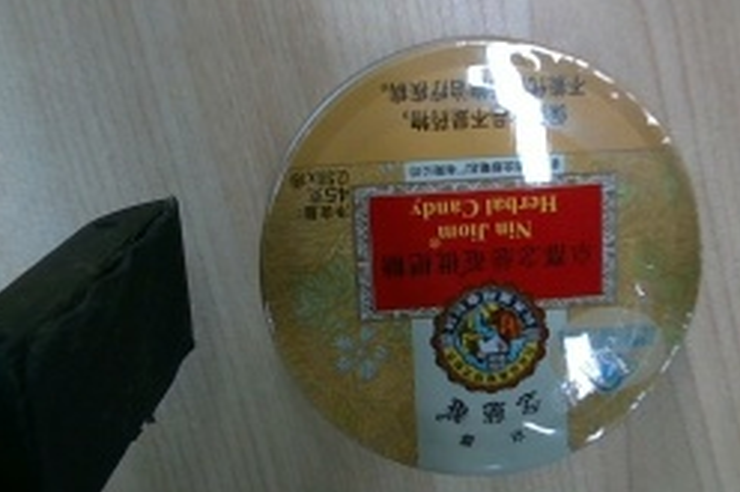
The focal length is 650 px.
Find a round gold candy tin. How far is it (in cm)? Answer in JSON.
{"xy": [484, 260], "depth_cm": 9.8}
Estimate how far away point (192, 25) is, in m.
0.11
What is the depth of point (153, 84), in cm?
11.4
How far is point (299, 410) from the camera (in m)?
0.12
